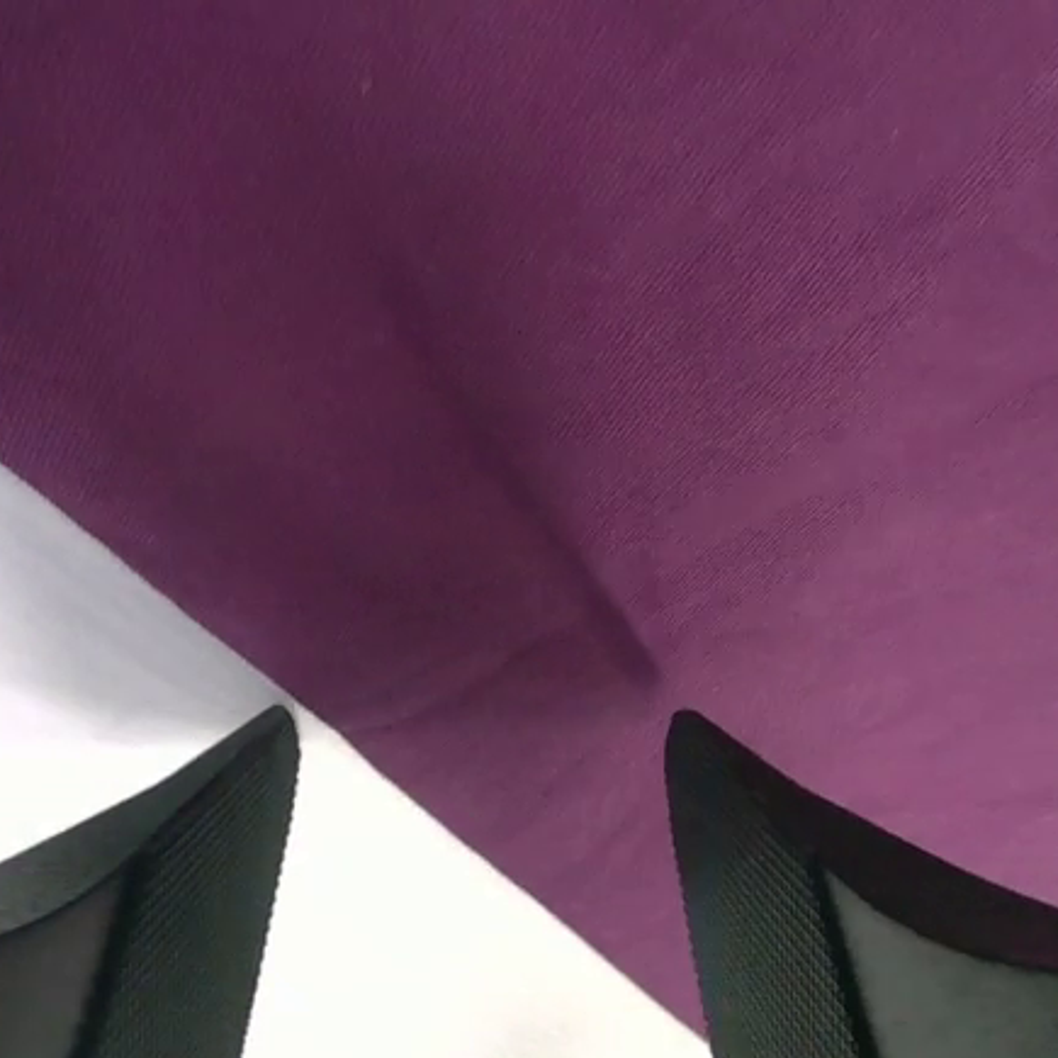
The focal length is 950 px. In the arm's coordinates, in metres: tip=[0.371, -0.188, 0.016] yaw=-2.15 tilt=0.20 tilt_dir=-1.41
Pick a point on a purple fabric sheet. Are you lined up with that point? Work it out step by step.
Purple fabric sheet: at (558, 370)
Where the gripper would land: (476, 710)
Gap right in the image ≈ 0.010 m
Gap up in the image ≈ 0.060 m
Image right, in the arm's axes = (cos(yaw), sin(yaw)) = (cos(-2.15), sin(-2.15)) = (-0.547, -0.837)
Image up, in the arm's axes = (-sin(yaw), cos(yaw)) = (0.837, -0.547)
Move = gap right × image right + gap up × image up = 0.010 × (-0.547, -0.837) + 0.060 × (0.837, -0.547) = (0.045, -0.041) m
Goal = tip + move = (0.371, -0.188) + (0.045, -0.041) = (0.416, -0.229) m
Length of the move = √(0.045² + (-0.041)²) = 0.061 m
Lined up (within 0.02 m)? 0.061 ≥ 0.02, so no
